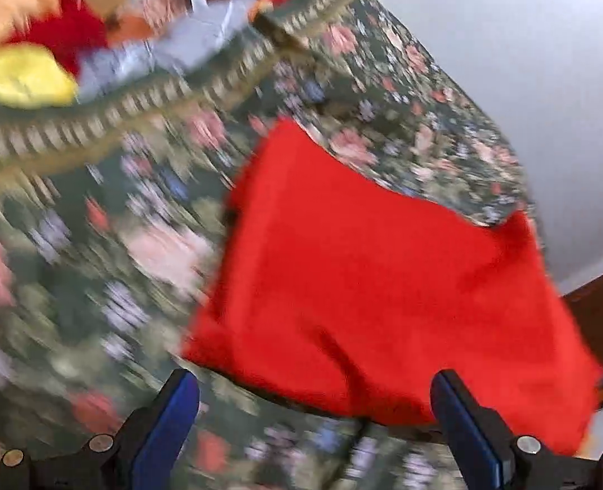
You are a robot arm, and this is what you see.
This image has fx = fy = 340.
Checking: how far is pixel [242, 286] from my camera right now?
a. 0.471 m
b. 0.123 m
c. 0.301 m
d. 0.192 m

d.

Depth check: is pixel [364, 41] in front of pixel [346, 384] from the camera's point of view?
a. Yes
b. No

b.

How far is pixel [485, 373] from where the picture was taken?
a. 0.107 m
b. 0.212 m

b.

I need to know if pixel [169, 185] is closer than 0.52 m to the camera.
a. Yes
b. No

a.

Which one is less deep in the scene, pixel [204, 467] or pixel [211, 311]?
a. pixel [204, 467]
b. pixel [211, 311]

a.

Compute the norm of the vector from pixel [204, 467] to pixel [364, 41].
a. 0.163 m
b. 0.275 m
c. 0.097 m
d. 0.463 m

d.

Estimate, in the real 3D scene, the distance from pixel [485, 373] to pixel [346, 384].
a. 0.025 m
b. 0.116 m
c. 0.053 m

b.

Give the 3D distance separating pixel [211, 311] and pixel [242, 286].
a. 0.023 m
b. 0.002 m
c. 0.005 m
d. 0.011 m

a.

